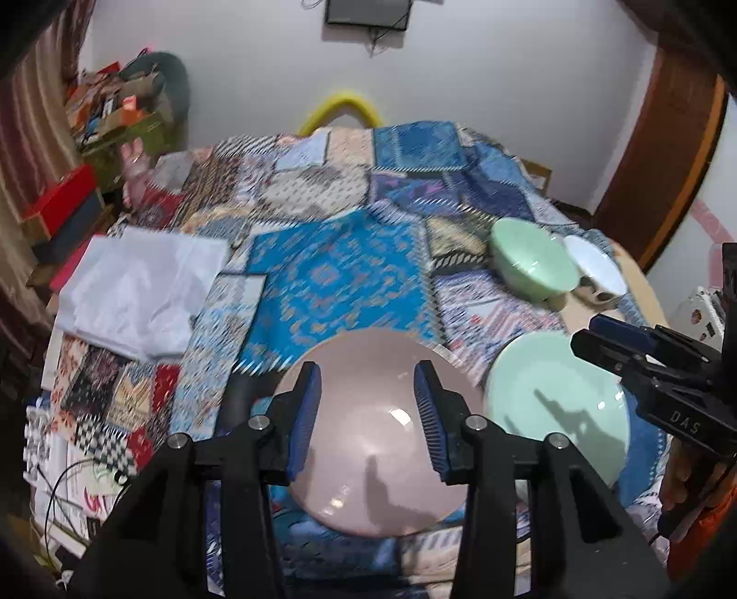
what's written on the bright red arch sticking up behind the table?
the arch behind the table is yellow, not red, and no writing is visible on it.

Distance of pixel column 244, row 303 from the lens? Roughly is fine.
about 33 cm

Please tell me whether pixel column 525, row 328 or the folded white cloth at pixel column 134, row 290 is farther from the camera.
the folded white cloth at pixel column 134, row 290

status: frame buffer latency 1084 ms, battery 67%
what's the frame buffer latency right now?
1084 ms

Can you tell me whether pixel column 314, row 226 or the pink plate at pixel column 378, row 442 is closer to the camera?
the pink plate at pixel column 378, row 442

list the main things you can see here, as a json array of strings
["patchwork cloth", "pink plate", "pale green plate", "green bowl", "white cup", "folded white cloth", "black gripper jaws", "yellow arch", "red box", "curtain", "brown door"]

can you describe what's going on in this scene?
a table covered in a patchwork cloth has some dishes on the right and middle, and a folded white cloth on the left. black gripper jaws reach in from the bottom, and another gripper shows at the right edge near someone's hand. behind the table there's a plain pale wall, with clutter and a curtain off to the left.

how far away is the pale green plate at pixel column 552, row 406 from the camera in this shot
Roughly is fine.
about 23 cm

